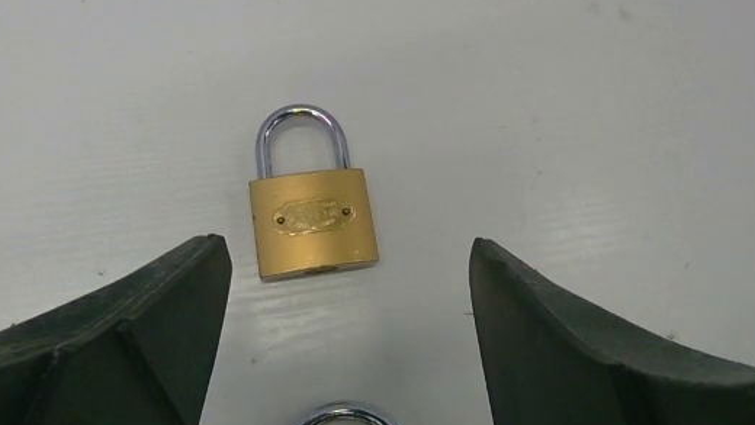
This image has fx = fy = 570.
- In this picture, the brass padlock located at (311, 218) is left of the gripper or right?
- left
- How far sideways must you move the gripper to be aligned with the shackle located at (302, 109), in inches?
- 1.0 in to the left
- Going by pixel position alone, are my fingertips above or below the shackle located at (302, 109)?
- below
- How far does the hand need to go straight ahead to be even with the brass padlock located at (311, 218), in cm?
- 5.1 cm
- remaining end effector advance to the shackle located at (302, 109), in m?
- 0.102 m
